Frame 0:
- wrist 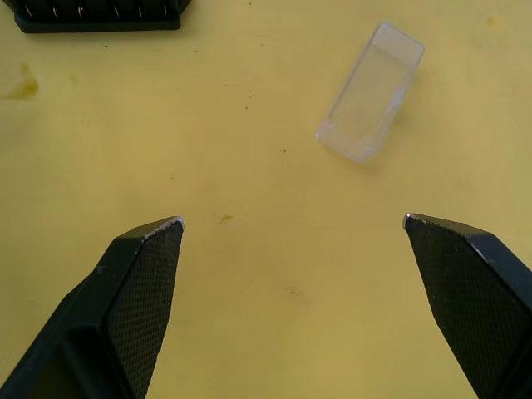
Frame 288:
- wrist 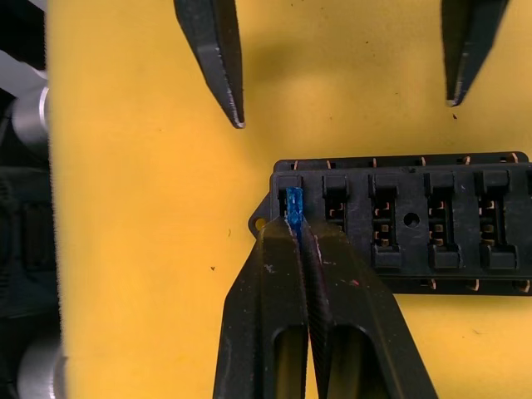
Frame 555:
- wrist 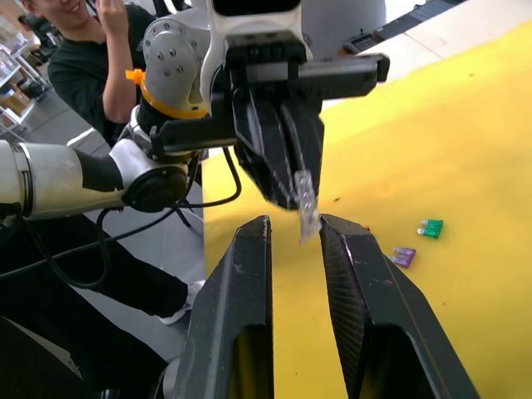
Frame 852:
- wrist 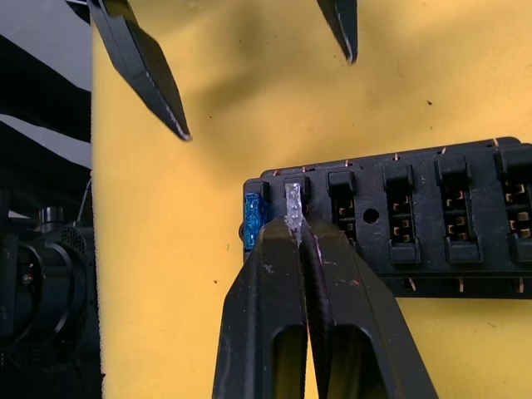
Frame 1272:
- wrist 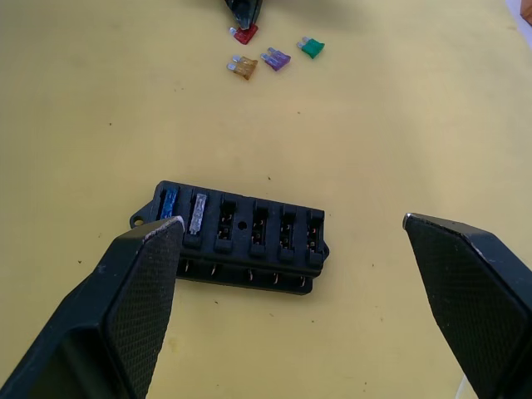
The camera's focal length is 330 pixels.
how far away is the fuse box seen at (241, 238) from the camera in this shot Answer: around 16.6 centimetres
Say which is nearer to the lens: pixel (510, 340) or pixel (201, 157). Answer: pixel (510, 340)
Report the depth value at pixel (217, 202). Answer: around 17.1 centimetres
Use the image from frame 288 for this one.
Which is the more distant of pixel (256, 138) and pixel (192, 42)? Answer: pixel (256, 138)
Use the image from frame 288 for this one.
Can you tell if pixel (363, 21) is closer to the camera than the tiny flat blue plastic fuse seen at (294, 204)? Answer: no
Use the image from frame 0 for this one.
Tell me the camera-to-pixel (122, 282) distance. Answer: around 6.3 centimetres
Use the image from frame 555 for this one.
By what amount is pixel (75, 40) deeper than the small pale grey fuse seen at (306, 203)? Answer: around 85.5 centimetres
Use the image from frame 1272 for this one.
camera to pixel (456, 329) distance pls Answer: around 7.7 centimetres
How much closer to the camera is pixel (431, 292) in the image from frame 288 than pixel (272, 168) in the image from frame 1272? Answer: 10.7 centimetres
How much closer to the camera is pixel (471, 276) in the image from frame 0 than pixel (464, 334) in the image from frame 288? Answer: 4.9 centimetres
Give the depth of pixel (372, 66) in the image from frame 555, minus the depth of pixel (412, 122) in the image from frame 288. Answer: 2.6 centimetres
